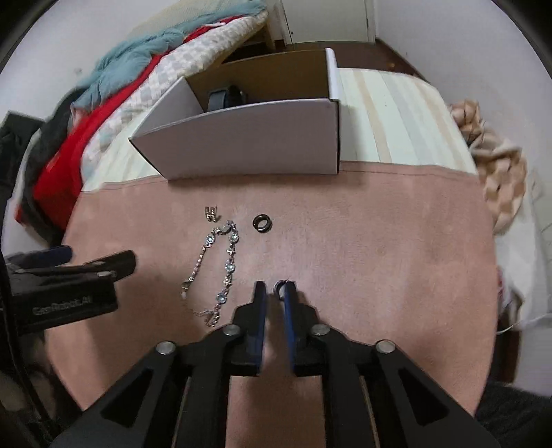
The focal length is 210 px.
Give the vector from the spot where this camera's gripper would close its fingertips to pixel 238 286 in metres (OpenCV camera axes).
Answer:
(-0.026, 0.000, 0.012)

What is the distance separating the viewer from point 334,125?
0.116m

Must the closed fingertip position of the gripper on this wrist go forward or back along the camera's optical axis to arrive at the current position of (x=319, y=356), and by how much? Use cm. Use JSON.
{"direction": "back", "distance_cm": 5.9}

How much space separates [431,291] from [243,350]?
0.399 feet

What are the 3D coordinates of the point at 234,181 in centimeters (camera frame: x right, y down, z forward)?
(-3.6, -4.7, 18.2)

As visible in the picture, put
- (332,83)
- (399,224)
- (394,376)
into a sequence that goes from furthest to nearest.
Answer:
1. (399,224)
2. (332,83)
3. (394,376)

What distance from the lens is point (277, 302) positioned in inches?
5.16

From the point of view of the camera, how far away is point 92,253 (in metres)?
0.195

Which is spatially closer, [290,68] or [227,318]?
[227,318]

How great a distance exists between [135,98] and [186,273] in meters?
0.530

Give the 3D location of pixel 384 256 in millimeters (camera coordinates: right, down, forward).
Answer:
(72, 15, 127)

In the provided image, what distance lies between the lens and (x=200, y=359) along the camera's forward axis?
6.4 cm

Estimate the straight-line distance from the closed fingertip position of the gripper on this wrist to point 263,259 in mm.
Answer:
26

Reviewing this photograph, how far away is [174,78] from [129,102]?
15.4cm

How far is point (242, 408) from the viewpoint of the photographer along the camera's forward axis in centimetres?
10.3

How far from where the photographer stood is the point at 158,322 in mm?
141

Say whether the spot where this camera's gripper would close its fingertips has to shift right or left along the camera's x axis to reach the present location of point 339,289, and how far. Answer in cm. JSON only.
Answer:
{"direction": "right", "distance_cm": 4.0}

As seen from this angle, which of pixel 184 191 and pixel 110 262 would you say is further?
pixel 184 191

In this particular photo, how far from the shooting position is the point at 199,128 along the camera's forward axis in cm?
13.4

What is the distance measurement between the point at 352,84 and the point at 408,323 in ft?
0.912

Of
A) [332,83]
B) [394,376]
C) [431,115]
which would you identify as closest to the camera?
[394,376]

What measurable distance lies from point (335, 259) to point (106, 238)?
0.822 feet

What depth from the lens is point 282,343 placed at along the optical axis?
0.119 metres

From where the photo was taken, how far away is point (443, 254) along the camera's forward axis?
0.116 metres

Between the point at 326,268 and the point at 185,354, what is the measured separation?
98mm

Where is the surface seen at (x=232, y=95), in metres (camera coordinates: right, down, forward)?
(-0.045, -0.145, 0.187)

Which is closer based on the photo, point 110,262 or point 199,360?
point 199,360
